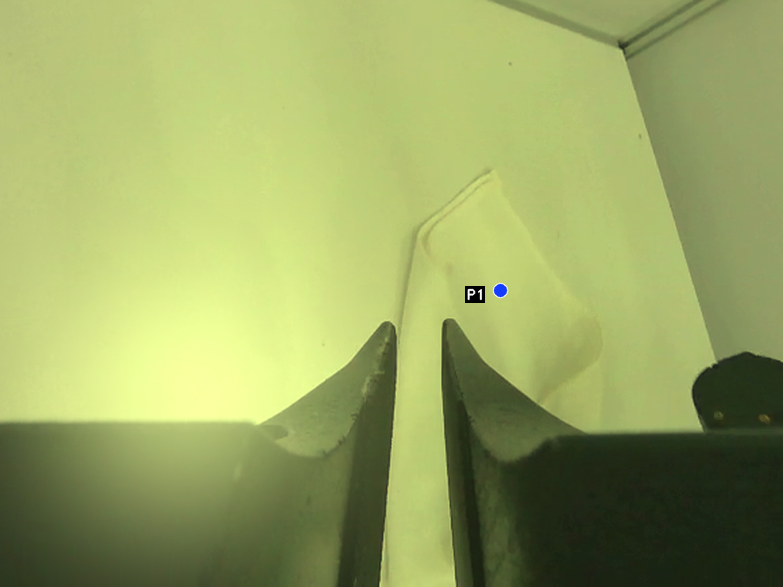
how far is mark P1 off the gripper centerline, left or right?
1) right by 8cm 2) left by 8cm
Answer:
1) right by 8cm
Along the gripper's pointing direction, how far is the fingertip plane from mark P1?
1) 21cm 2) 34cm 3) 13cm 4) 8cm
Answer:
1) 21cm
